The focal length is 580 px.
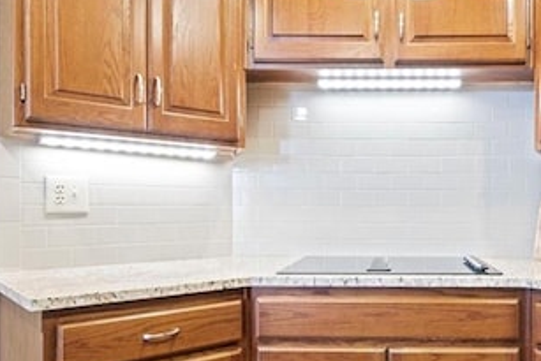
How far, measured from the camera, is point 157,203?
7.94ft

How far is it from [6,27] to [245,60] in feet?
2.49

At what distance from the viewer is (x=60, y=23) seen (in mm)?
1956

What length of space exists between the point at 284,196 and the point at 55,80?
3.34 feet

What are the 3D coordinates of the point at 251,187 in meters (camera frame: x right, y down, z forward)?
(-0.07, 0.03, 2.62)

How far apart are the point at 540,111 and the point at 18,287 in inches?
70.5

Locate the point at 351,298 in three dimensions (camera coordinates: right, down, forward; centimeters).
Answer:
(26, 37, 182)

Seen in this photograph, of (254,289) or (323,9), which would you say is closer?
(254,289)

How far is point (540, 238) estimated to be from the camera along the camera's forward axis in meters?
2.22

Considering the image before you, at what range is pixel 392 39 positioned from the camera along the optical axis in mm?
2184

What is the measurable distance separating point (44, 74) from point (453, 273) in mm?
1387

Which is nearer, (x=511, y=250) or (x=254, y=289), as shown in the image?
(x=254, y=289)

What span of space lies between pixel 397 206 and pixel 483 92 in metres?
0.63

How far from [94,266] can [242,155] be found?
0.75 meters

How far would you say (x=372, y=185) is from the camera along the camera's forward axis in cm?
253

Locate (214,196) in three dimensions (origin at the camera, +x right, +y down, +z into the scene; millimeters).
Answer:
(-223, 71, 2572)

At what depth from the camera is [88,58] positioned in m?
1.99

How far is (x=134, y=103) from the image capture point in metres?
2.07

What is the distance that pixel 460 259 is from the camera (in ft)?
7.45

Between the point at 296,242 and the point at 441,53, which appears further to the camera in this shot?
the point at 296,242

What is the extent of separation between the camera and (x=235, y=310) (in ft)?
6.07
